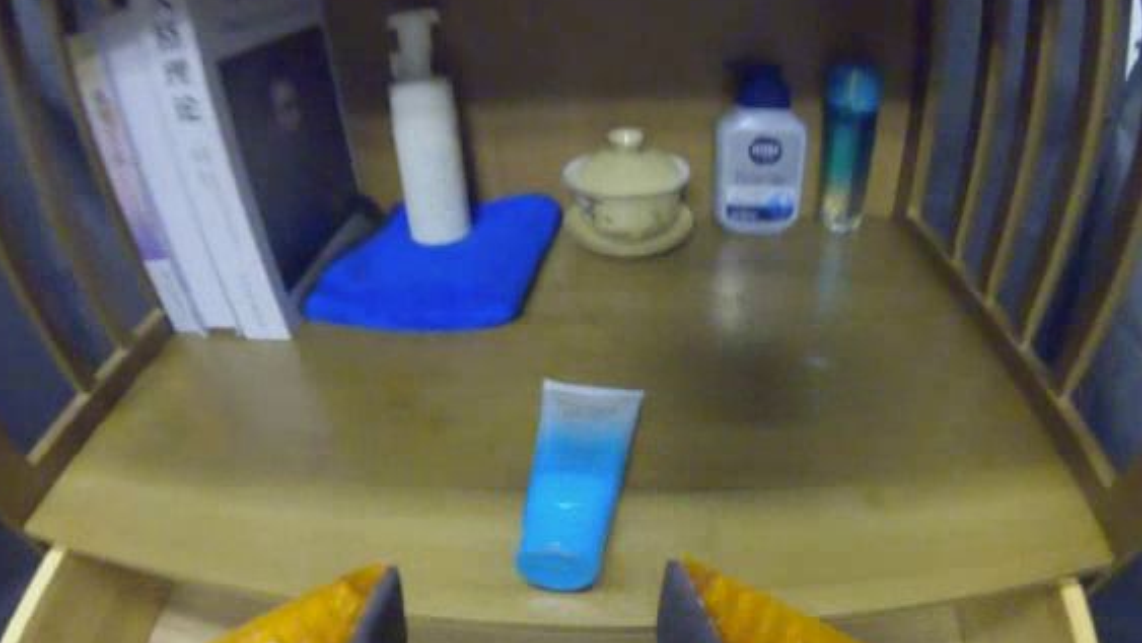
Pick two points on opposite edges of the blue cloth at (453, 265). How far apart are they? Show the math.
True size ≈ 14.3 cm
Opposite edges: (320, 279), (542, 257)
Apparent size = sqrt((542 - 320)^2 + (279 - 257)^2) = 223 px
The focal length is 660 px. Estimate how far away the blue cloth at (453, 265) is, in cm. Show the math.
Depth = focal length * true size / apparent size = 660 * 14.3 / 223 = 42.3 cm
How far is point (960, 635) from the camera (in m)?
0.260
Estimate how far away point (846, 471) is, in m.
0.254
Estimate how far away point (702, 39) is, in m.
0.400
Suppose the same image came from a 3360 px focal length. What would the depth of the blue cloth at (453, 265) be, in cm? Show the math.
Depth = focal length * true size / apparent size = 3360 * 14.3 / 223 = 215.5 cm
